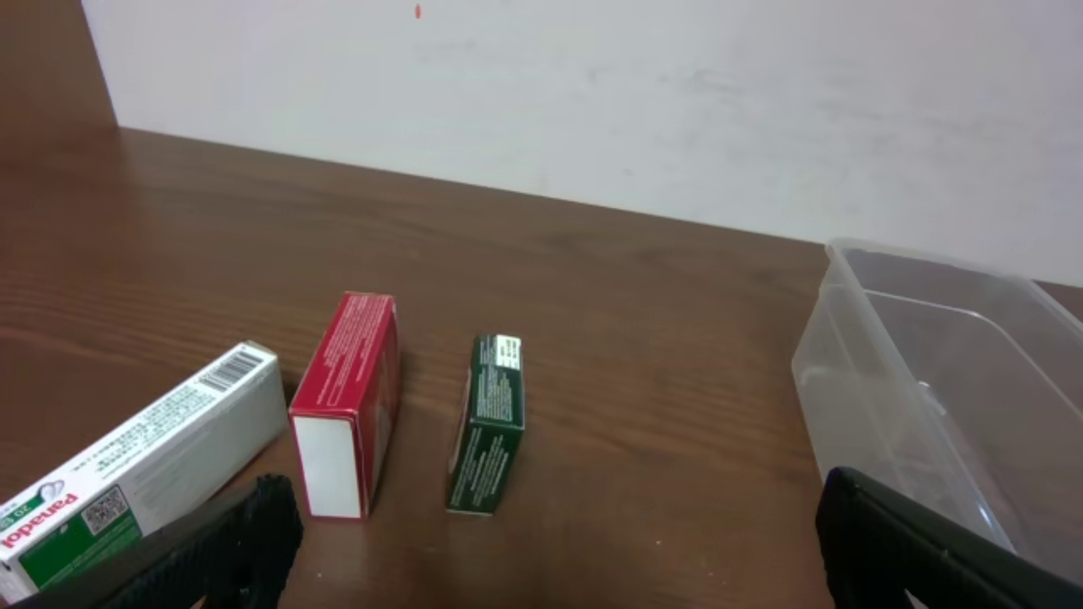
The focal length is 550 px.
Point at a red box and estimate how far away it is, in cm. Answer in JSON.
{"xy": [344, 408], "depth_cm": 22.3}
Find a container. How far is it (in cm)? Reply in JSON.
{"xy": [938, 361], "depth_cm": 38.9}
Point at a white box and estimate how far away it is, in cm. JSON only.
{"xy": [153, 471], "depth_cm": 22.1}
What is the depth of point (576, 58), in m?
0.526
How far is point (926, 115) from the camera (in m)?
0.514
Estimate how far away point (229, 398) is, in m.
0.249
